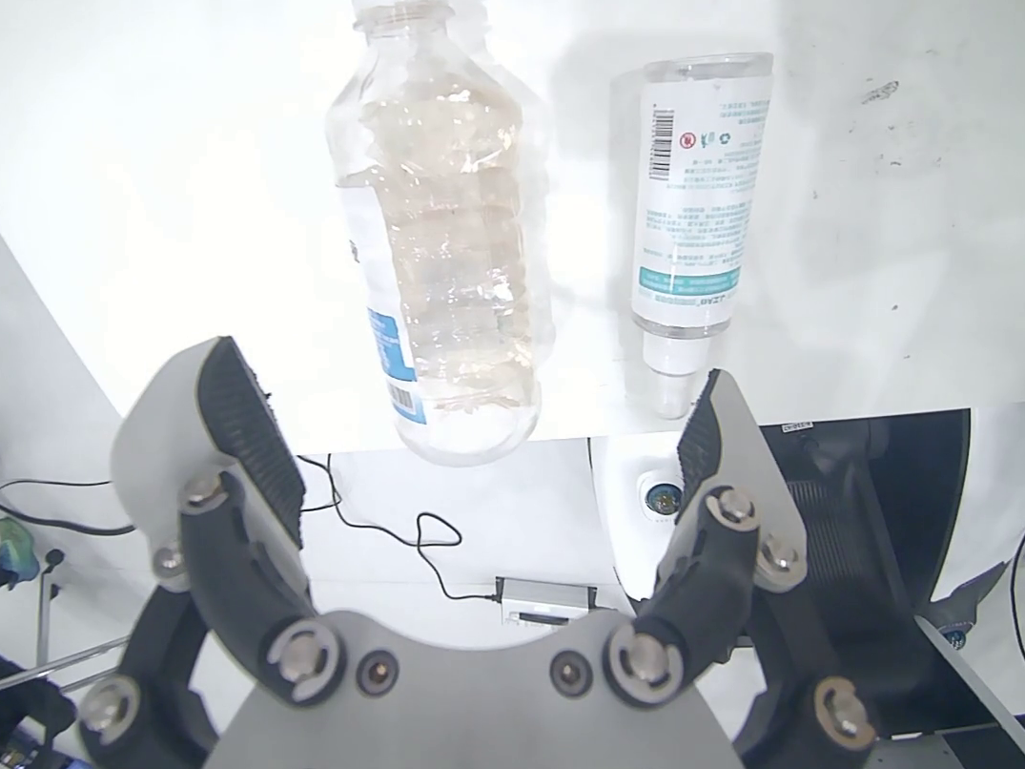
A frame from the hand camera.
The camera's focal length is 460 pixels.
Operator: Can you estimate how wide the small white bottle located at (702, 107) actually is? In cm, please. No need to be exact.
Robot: 4 centimetres
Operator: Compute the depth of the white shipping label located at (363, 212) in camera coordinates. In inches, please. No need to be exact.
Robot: 6 inches
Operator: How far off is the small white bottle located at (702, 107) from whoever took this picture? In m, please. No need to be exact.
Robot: 0.13 metres
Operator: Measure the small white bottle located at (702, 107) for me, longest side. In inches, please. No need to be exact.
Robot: 5 inches
